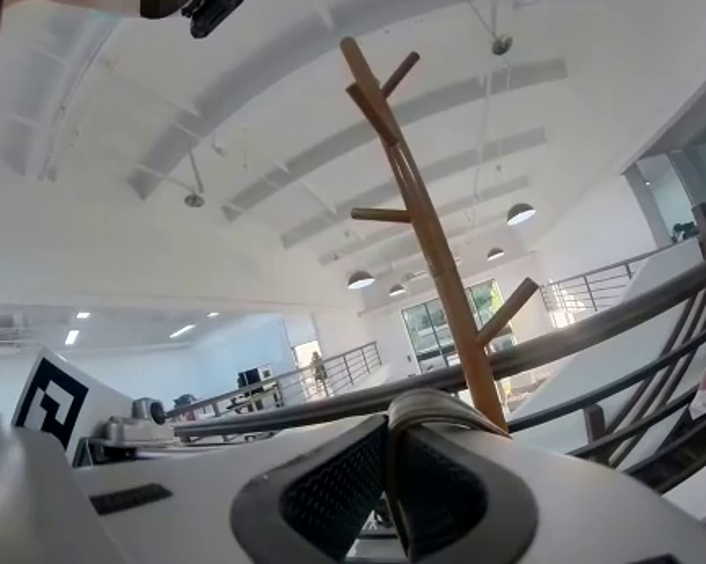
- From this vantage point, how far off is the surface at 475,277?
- About 225.5 in
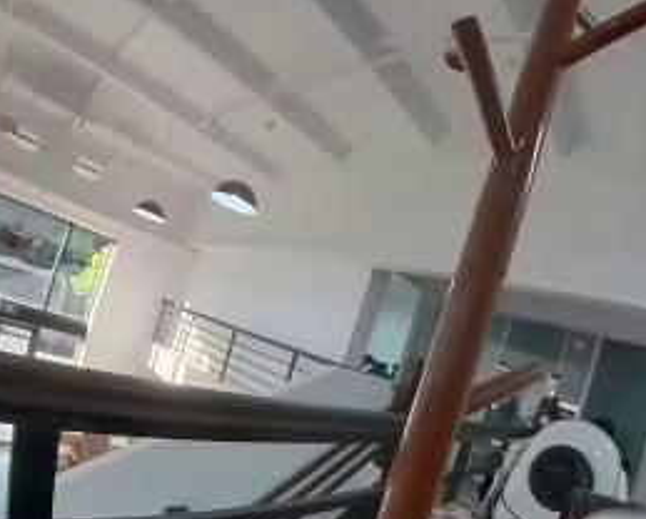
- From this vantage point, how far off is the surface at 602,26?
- About 8.7 in
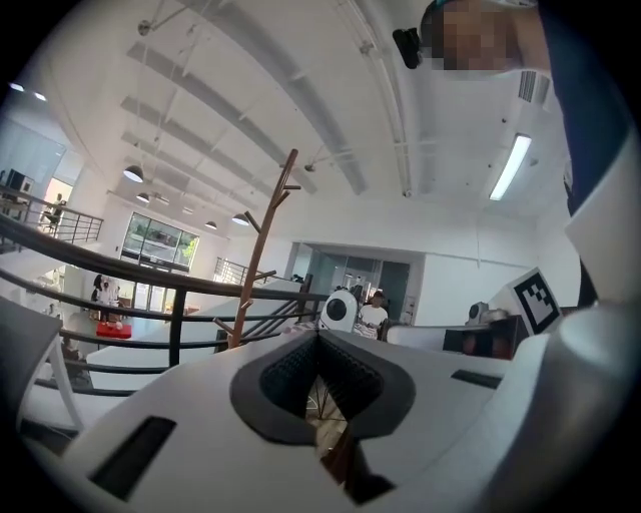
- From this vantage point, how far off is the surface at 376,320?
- About 95.7 in
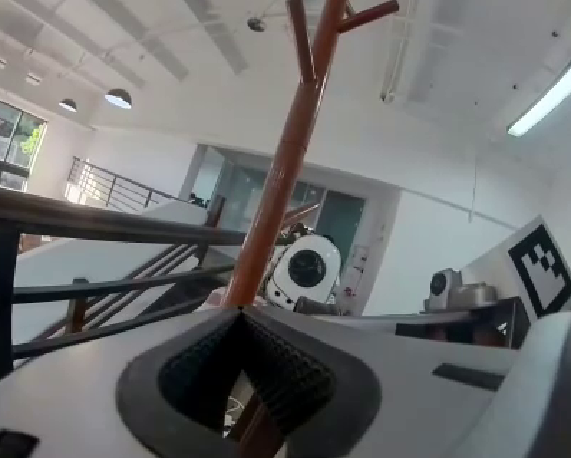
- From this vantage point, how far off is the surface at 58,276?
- About 54.2 in
